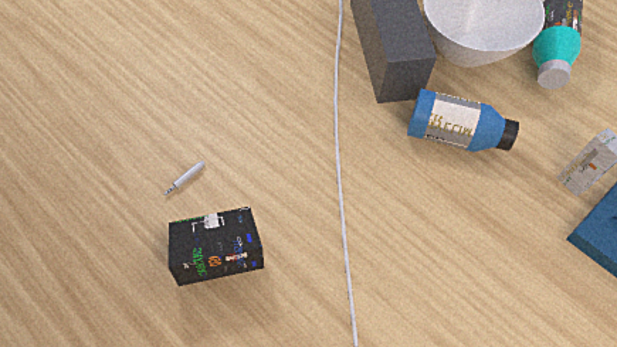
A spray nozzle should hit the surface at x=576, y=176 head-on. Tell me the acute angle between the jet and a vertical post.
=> about 90°
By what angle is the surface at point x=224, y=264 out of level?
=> about 90°
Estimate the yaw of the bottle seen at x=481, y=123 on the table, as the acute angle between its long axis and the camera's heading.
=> about 78°
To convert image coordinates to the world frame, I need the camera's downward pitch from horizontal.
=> about 59°
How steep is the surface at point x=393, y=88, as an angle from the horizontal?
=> about 90°
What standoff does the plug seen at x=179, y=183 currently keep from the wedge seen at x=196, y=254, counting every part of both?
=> about 1.1 inches
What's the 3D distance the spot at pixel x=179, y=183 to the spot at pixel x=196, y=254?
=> about 3.9 inches
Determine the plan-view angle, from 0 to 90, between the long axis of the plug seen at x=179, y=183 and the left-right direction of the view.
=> about 47°
